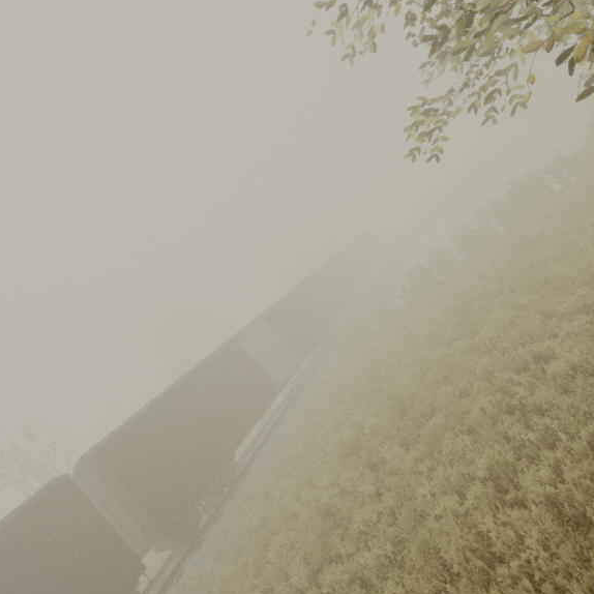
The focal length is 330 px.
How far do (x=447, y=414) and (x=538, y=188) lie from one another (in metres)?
13.5

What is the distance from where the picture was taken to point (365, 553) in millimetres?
5552

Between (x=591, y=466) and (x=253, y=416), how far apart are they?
12768 millimetres

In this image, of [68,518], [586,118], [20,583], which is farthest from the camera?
[586,118]

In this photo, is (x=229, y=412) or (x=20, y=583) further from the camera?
(x=229, y=412)

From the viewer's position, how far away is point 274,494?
11.0 m

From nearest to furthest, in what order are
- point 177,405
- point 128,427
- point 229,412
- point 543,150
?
point 128,427, point 177,405, point 229,412, point 543,150

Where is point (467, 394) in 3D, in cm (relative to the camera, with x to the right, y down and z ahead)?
(413, 239, 824)

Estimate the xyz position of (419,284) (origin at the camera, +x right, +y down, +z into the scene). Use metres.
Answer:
(6.64, -0.69, 18.27)

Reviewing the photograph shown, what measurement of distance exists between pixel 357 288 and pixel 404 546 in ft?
83.5

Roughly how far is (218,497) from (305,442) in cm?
424

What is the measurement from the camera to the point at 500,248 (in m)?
14.2

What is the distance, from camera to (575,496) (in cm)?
439

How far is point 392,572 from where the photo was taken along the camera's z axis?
5.55 metres

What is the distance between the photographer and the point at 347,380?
14.7 m

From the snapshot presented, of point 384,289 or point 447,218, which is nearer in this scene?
point 384,289

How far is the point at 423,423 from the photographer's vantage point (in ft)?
26.1

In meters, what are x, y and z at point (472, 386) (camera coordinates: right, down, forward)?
(4.19, 2.16, 8.12)

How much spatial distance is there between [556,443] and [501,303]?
5.33 metres

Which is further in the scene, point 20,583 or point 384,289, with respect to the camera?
point 384,289

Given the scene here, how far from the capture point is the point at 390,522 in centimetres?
651

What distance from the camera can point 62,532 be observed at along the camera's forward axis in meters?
9.05
